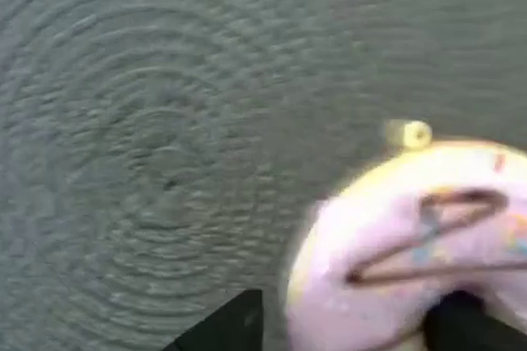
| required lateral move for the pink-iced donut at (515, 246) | Right |
